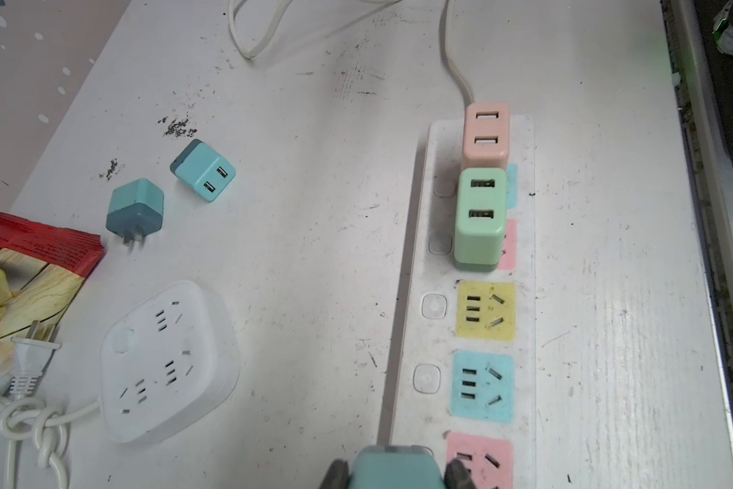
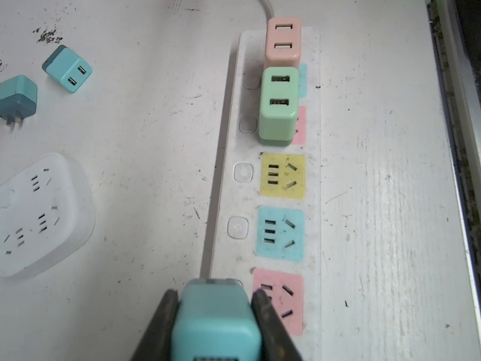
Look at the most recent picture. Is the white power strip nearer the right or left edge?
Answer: left
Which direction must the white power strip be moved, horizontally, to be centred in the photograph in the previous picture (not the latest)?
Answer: right
